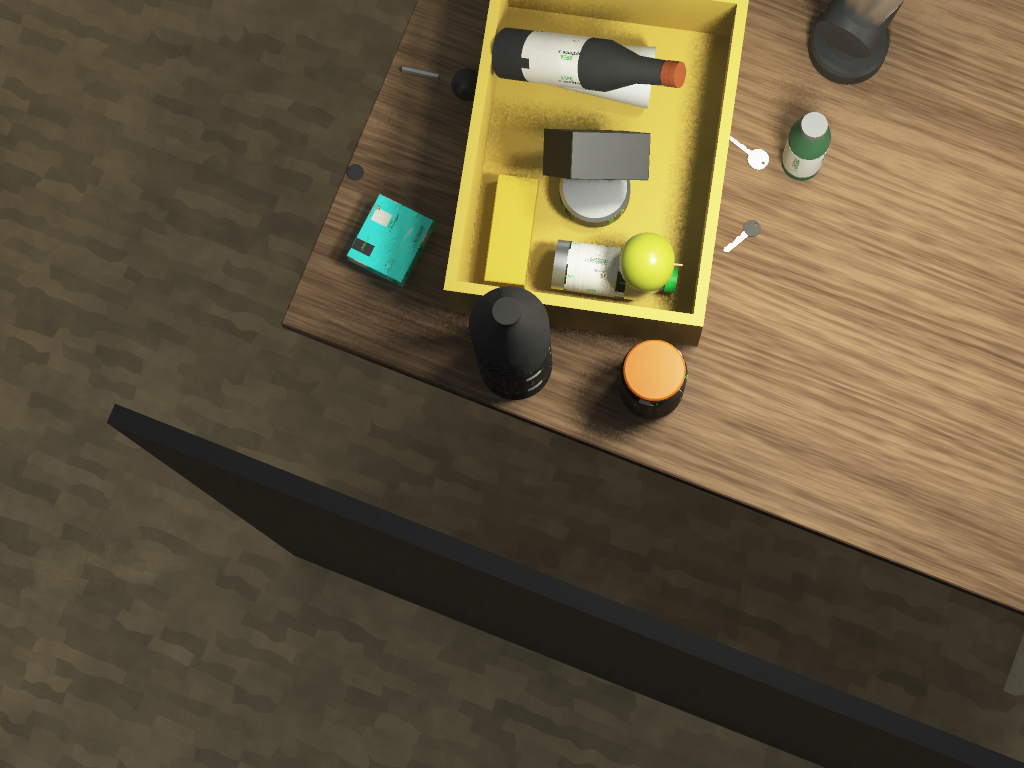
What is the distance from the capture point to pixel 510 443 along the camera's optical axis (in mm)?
3449

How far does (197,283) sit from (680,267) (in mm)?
1141

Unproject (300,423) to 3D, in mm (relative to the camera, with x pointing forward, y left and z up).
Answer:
(3466, 336, -63)

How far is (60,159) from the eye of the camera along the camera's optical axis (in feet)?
11.658

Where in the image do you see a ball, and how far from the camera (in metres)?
[465,84], 2.627 metres

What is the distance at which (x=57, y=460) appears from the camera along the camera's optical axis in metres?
3.468

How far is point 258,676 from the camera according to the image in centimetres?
340.0

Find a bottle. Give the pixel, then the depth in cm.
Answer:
(596, 271), 256.0 cm

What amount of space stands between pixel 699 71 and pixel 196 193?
1.151 m

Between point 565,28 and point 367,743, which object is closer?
point 565,28

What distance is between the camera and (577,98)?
2657 millimetres

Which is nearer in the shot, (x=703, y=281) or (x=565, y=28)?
(x=703, y=281)

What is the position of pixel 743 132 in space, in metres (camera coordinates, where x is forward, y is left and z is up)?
(2.646, -0.281, 0.305)

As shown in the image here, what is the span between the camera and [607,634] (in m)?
2.229

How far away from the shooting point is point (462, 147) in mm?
2654

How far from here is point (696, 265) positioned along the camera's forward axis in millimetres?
2617

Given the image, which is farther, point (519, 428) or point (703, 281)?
point (519, 428)

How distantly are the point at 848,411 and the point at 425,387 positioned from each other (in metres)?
1.036

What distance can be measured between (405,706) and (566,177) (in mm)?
1174
